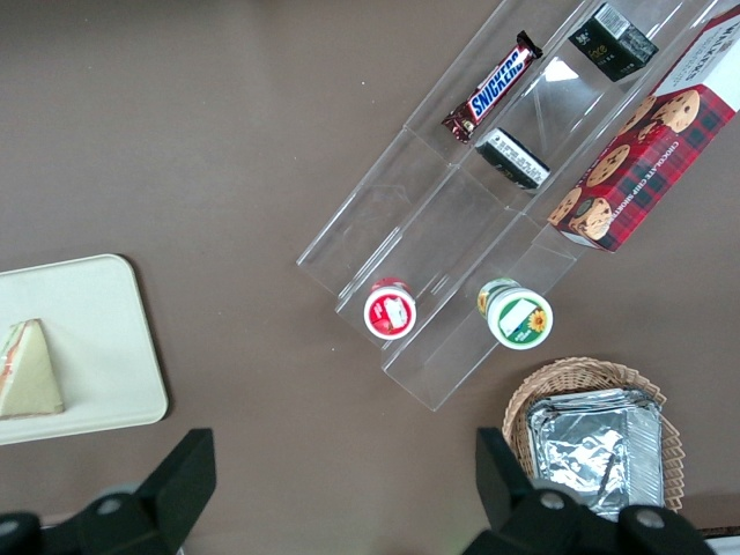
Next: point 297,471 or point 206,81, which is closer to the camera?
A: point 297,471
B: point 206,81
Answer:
B
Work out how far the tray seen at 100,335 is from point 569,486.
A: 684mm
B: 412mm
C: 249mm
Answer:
A
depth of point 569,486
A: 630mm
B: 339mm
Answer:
A
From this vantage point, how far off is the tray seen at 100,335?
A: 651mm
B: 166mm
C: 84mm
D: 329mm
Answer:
A
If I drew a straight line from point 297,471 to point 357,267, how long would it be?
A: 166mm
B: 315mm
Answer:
B
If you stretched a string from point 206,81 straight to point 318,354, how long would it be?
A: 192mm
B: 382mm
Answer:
B
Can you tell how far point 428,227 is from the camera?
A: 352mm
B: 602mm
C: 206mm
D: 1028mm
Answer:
B
